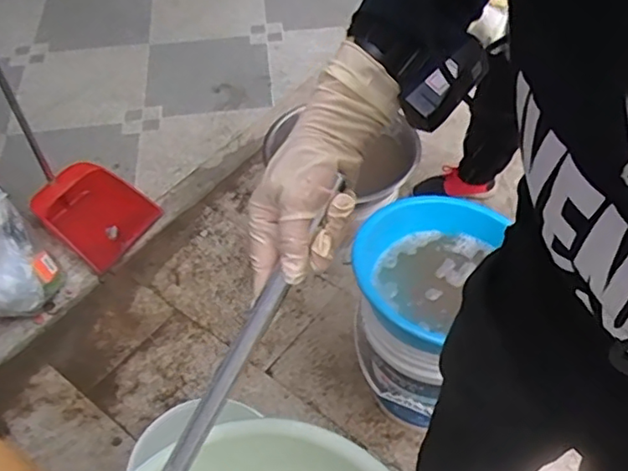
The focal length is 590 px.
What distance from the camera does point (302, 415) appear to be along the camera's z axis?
1269mm

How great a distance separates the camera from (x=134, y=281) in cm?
152.7

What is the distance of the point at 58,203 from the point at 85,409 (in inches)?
22.01

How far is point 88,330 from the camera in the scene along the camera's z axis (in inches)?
56.34

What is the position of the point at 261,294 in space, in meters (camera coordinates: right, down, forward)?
(-0.039, 0.045, 0.448)

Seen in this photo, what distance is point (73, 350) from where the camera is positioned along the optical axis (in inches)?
55.46

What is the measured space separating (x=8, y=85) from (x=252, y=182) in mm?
967

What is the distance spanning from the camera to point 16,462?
0.596 m

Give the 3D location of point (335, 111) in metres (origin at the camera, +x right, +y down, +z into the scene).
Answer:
(0.015, -0.087, 0.429)

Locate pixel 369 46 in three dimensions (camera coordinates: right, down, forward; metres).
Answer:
(0.040, -0.133, 0.432)

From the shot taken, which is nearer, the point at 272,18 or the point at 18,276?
the point at 18,276

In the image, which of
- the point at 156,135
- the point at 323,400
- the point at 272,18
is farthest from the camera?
the point at 272,18

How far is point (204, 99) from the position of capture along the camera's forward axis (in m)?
1.905

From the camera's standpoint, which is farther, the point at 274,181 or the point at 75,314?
the point at 75,314

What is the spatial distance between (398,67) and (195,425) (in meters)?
0.310

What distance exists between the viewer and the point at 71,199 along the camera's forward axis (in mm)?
1603

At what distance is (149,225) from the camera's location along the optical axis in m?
1.607

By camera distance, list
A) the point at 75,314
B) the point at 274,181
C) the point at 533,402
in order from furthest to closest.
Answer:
the point at 75,314
the point at 533,402
the point at 274,181

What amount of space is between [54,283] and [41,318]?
0.090 m

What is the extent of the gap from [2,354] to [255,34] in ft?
4.351

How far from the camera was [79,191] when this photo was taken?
5.292 ft

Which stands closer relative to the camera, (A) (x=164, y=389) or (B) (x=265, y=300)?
(B) (x=265, y=300)

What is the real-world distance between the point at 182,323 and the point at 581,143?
4.231ft
